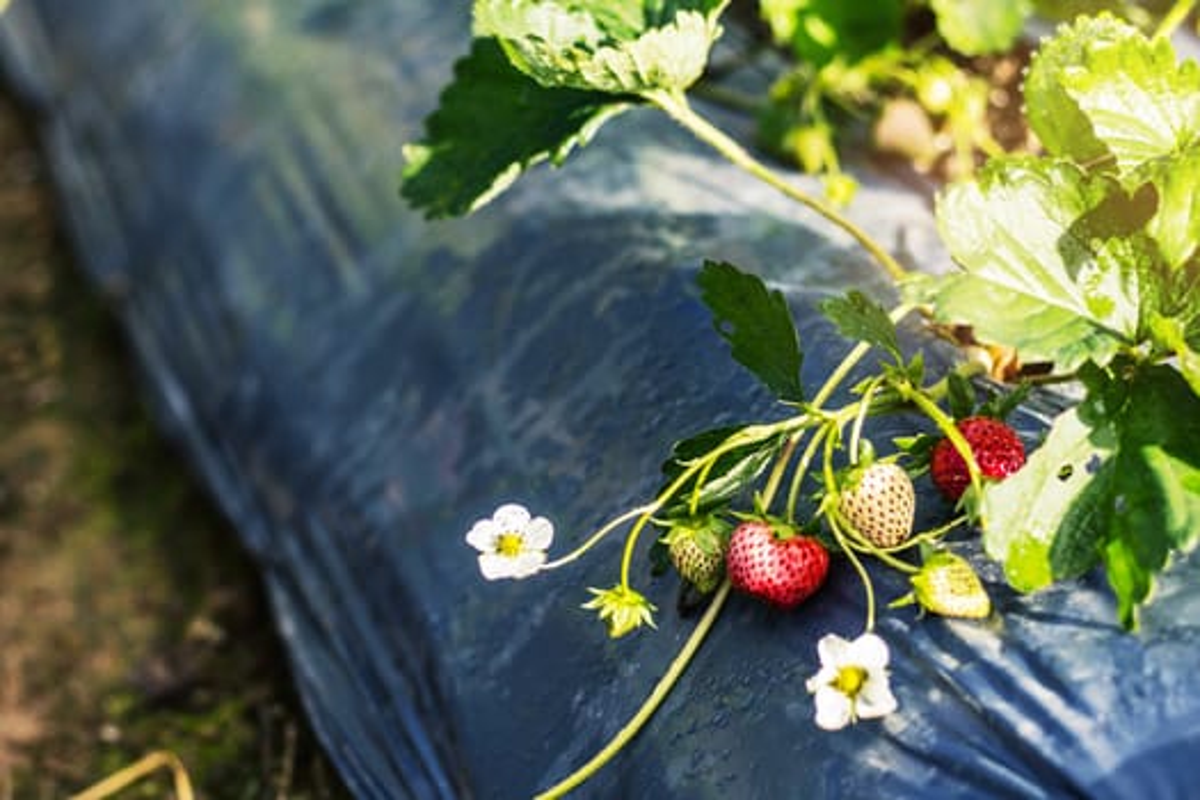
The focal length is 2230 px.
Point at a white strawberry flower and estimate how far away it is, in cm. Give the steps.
Pixel: (851, 682)
Opposite edges: (842, 728), (862, 634)
Size in pixels = sqrt((862 - 842)^2 + (728 - 634)^2) = 96 px
True size: about 2.5 cm
Distance = focal length * true size / size in pixels = 2230 * 2.5 / 96 = 58.1 cm
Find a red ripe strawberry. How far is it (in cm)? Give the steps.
Pixel: (776, 563)
Opposite edges: (730, 549), (824, 577)
Size in pixels = sqrt((824 - 730)^2 + (577 - 549)^2) = 98 px
True size: about 2.7 cm
Distance = focal length * true size / size in pixels = 2230 * 2.7 / 98 = 61.4 cm
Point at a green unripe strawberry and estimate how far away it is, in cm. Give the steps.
Pixel: (947, 588)
Opposite edges: (910, 579), (990, 602)
Size in pixels = sqrt((990 - 910)^2 + (602 - 579)^2) = 83 px
True size: about 2.2 cm
Distance = focal length * true size / size in pixels = 2230 * 2.2 / 83 = 59.1 cm
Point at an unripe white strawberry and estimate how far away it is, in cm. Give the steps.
Pixel: (878, 504)
Opposite edges: (867, 467), (894, 545)
Size in pixels = sqrt((894 - 867)^2 + (545 - 467)^2) = 83 px
True size: about 2.2 cm
Distance = focal length * true size / size in pixels = 2230 * 2.2 / 83 = 59.1 cm
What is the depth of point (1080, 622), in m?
0.583
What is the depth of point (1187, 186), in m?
0.580
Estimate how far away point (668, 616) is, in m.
0.661
